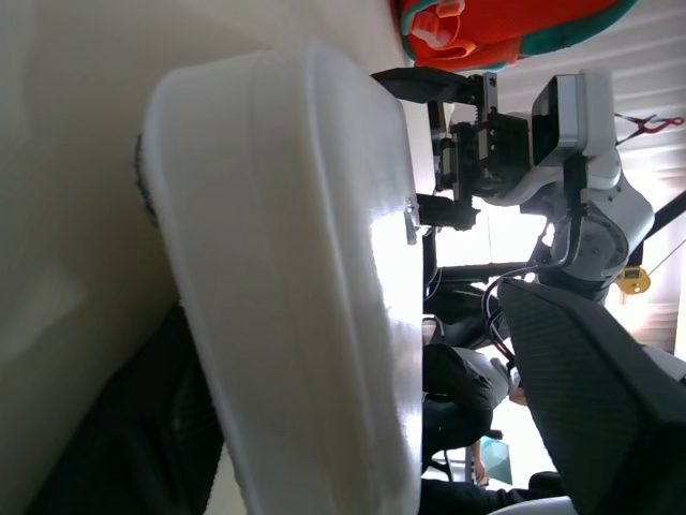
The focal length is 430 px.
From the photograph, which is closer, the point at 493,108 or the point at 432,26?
the point at 493,108

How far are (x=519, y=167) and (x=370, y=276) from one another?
0.744 ft

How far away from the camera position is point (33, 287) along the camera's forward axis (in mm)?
62

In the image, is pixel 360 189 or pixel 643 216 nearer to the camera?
pixel 360 189

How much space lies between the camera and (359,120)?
0.224 feet

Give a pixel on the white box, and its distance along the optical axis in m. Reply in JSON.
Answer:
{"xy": [301, 279], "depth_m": 0.056}

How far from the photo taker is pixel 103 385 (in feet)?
0.222

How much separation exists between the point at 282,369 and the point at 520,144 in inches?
9.50

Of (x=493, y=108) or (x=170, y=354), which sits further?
(x=493, y=108)

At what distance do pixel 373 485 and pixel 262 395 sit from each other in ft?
0.071

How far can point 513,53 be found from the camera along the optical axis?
1.524 feet

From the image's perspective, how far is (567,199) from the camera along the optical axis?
0.253m

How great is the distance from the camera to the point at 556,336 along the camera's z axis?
78 mm

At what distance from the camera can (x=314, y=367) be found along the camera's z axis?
0.188 ft

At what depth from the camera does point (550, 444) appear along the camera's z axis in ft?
0.266

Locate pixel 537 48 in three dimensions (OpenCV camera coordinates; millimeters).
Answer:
(218, -236, 468)

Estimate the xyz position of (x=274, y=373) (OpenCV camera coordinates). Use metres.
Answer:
(-0.009, 0.016, 0.058)

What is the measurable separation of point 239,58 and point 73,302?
4.6 cm
